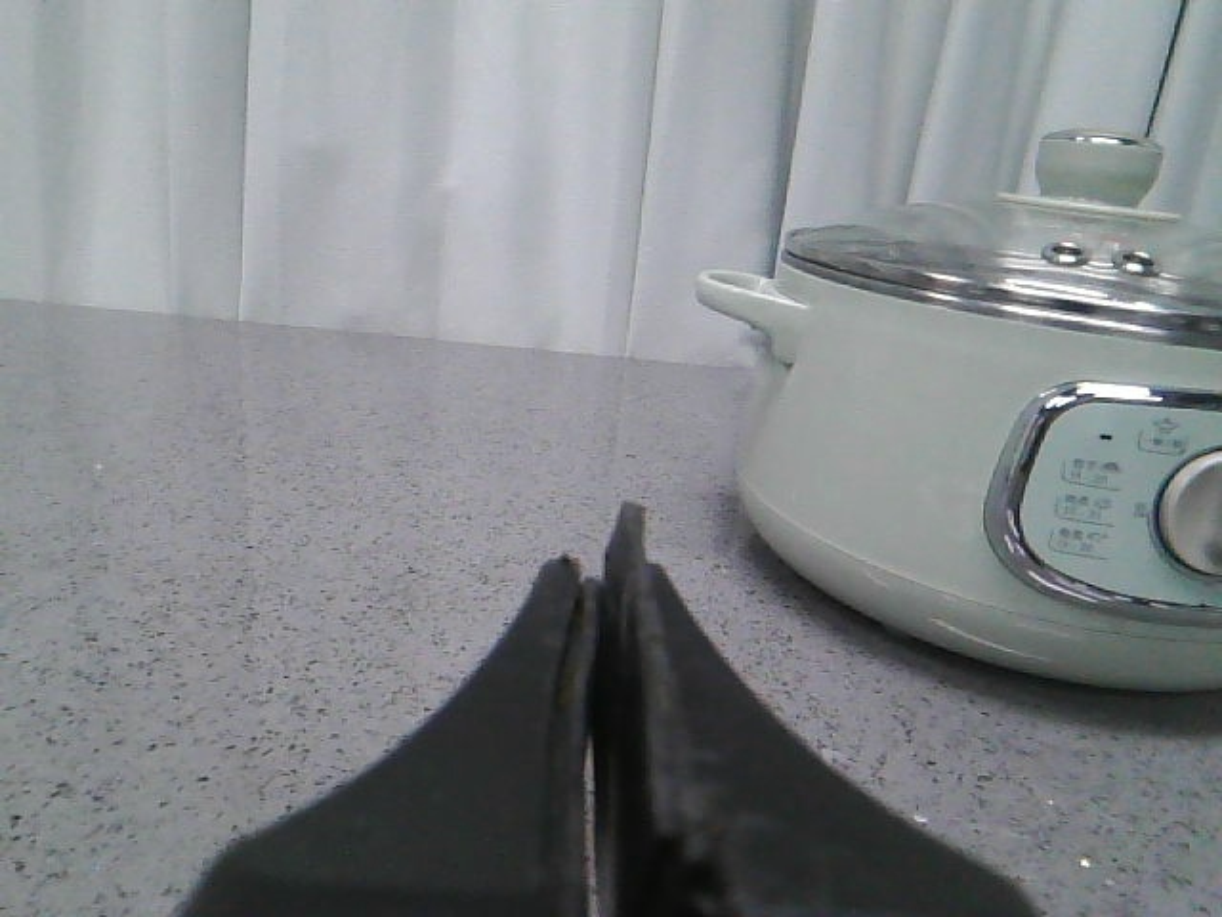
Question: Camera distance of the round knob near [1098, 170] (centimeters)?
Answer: 36.9 centimeters from the camera.

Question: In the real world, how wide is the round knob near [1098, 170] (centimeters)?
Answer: Roughly 2.7 centimeters.

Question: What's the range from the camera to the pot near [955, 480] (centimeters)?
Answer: About 31.3 centimeters.

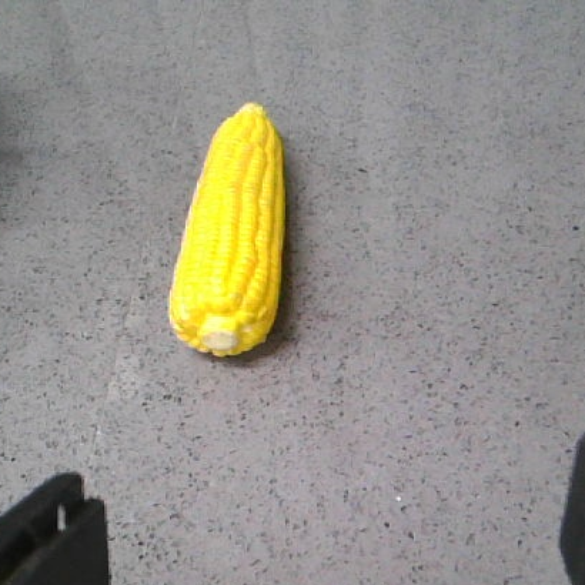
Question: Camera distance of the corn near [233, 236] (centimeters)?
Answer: 33.0 centimeters from the camera.

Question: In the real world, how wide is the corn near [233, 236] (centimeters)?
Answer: Roughly 5.1 centimeters.

